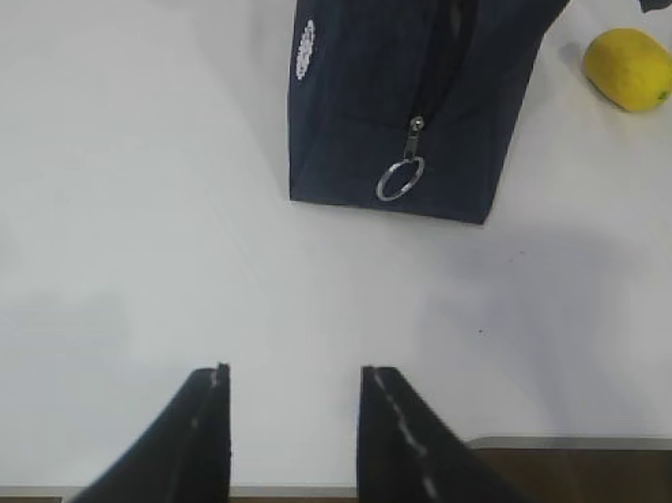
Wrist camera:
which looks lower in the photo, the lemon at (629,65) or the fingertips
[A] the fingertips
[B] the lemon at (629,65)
[A] the fingertips
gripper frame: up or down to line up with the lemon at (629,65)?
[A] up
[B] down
[A] up
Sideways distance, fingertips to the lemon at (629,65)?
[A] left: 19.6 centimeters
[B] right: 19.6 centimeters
[B] right: 19.6 centimeters
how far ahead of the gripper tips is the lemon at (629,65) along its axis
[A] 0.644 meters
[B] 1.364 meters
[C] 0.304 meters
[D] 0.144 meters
[C] 0.304 meters
